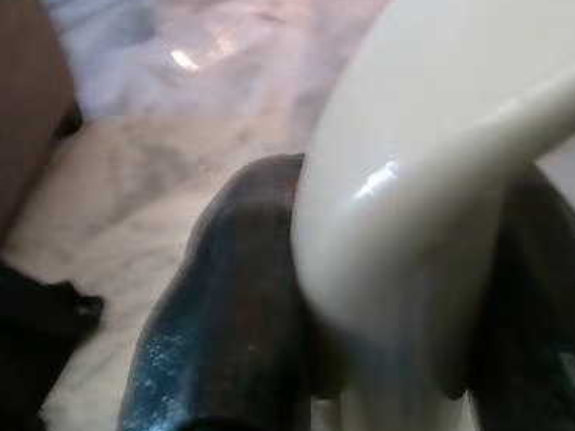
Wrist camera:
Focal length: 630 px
### Of pixel (46,419) and pixel (392,406), which is a longer way from the camera?
Pixel (46,419)

### Find the depth of pixel (422,377). (in inches) A rough figure will do.
About 3 in

### Find the distance between pixel (430,372) and the camera. (in inches) A rough figure will do.
About 3 in

### Could you check if pixel (382,430) is closer to the camera than 1.7 in? (yes/no)
No

